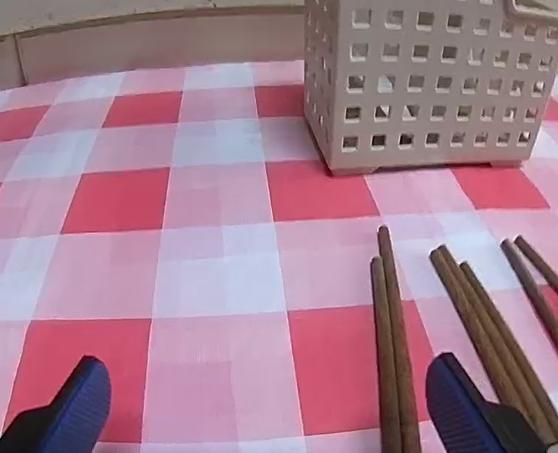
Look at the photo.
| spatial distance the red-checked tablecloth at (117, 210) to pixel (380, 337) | 6.0 inches |
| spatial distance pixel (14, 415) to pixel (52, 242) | 4.0 inches |
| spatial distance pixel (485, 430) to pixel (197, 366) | 4.6 inches |
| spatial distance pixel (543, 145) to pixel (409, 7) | 7.0 inches |
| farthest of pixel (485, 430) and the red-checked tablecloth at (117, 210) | the red-checked tablecloth at (117, 210) |
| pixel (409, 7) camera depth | 8.2 inches |
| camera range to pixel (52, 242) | 8.9 inches |
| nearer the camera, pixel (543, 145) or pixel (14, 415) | pixel (14, 415) |
